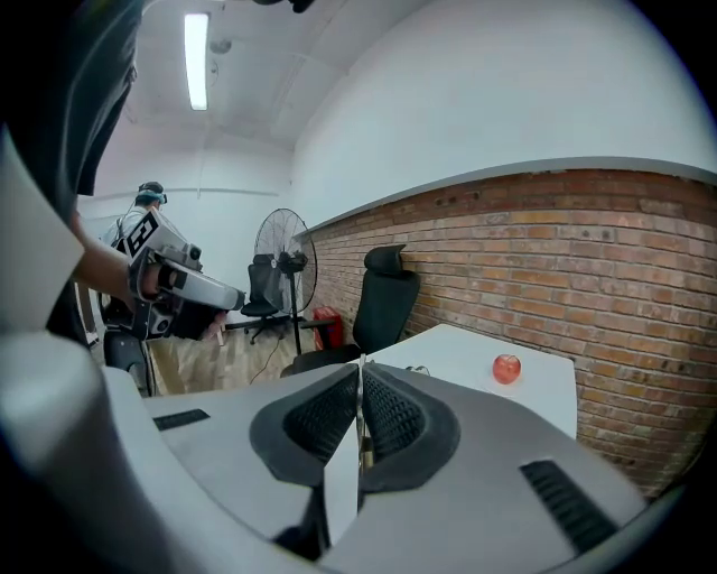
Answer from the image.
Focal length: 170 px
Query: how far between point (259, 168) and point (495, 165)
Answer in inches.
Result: 124.3 inches
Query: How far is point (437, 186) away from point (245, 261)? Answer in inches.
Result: 108.5 inches
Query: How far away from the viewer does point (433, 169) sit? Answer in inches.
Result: 26.1 inches
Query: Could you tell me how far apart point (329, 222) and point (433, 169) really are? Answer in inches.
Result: 45.3 inches
